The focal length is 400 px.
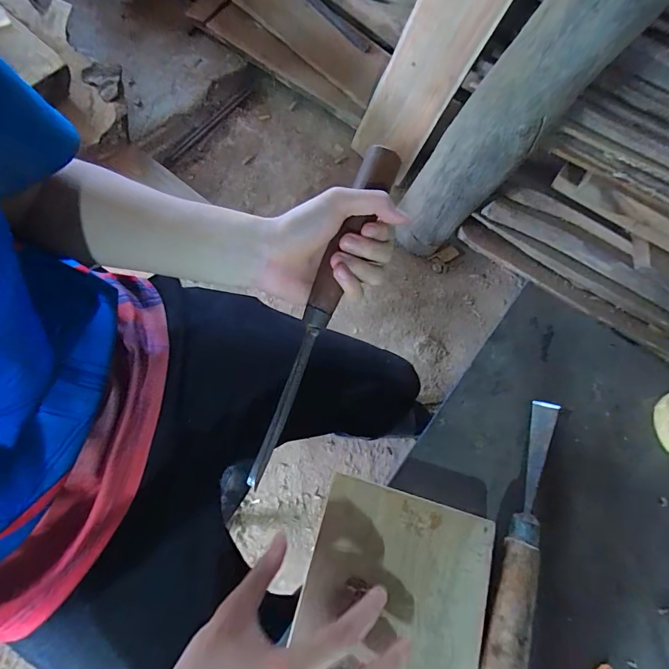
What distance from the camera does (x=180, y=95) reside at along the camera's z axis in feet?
4.377

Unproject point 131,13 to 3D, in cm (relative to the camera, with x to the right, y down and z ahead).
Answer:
(-77.6, -122.8, 139.8)

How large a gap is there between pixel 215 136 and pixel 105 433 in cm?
127.5

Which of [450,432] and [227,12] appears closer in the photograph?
[450,432]

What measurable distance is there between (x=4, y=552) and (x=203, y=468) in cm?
18.2

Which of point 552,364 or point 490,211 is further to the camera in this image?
point 490,211

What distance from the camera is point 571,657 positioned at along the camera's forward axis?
36.1 cm

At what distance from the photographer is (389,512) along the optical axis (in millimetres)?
366

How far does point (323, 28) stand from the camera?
52.43 inches

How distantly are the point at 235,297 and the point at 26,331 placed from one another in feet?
0.813

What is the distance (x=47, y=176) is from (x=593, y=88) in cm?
114.4

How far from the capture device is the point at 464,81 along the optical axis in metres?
1.084

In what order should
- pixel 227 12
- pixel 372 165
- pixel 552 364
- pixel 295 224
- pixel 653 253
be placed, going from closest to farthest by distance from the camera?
pixel 295 224 → pixel 372 165 → pixel 552 364 → pixel 653 253 → pixel 227 12

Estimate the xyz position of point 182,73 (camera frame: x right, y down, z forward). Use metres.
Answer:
(-0.544, -0.939, 1.336)

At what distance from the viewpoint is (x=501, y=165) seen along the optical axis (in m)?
0.994

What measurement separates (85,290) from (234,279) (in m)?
0.145

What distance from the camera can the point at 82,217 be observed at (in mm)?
338

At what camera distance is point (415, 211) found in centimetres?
117.1

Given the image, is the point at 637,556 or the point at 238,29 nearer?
the point at 637,556

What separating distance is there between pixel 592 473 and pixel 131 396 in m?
0.452

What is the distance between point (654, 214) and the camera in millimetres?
989

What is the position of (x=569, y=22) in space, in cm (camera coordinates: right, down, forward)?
(50.4, -67.1, 81.0)

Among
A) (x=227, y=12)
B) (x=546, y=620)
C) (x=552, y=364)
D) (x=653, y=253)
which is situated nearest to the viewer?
(x=546, y=620)
